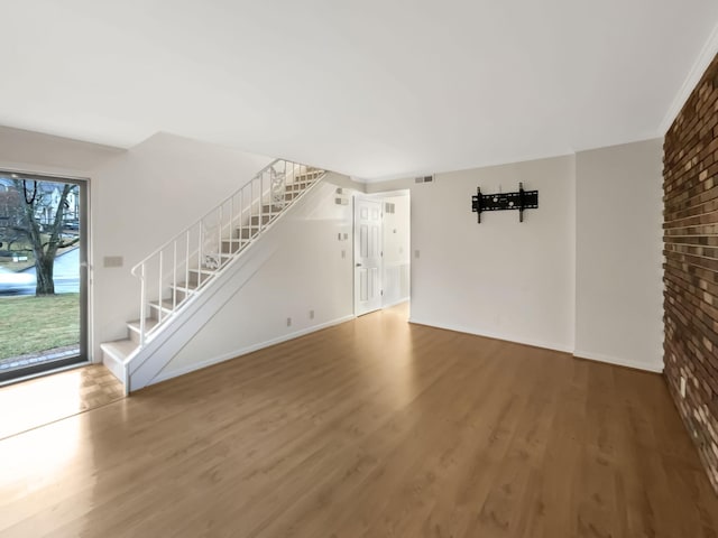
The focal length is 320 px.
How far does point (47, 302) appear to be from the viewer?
3.47 meters

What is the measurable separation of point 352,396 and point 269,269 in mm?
2122

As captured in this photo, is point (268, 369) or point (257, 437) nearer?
point (257, 437)

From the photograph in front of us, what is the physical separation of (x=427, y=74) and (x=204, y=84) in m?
1.55

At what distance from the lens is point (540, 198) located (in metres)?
4.15

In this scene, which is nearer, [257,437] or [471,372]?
[257,437]

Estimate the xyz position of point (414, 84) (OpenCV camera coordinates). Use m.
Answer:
(0.39, -1.30, 2.26)

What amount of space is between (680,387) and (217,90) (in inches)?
169

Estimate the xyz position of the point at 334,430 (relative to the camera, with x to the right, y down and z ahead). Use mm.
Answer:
(-181, 1215, 2398)

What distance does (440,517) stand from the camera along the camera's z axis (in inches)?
64.6

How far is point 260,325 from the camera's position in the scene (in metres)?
4.21

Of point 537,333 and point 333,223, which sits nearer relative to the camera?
point 537,333

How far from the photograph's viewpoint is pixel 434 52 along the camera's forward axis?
1.88m

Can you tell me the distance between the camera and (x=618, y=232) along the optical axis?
11.6ft

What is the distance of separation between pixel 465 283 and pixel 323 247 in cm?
225

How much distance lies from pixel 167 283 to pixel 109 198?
3.81 feet

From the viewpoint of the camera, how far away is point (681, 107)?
101 inches

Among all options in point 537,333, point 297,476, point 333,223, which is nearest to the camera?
point 297,476

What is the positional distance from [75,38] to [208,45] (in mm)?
704

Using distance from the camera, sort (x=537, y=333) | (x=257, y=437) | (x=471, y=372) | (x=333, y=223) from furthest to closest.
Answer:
(x=333, y=223)
(x=537, y=333)
(x=471, y=372)
(x=257, y=437)

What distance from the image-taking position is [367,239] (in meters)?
6.00

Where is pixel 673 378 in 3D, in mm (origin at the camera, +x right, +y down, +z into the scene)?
(2797, 972, 2846)

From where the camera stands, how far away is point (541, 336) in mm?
4203
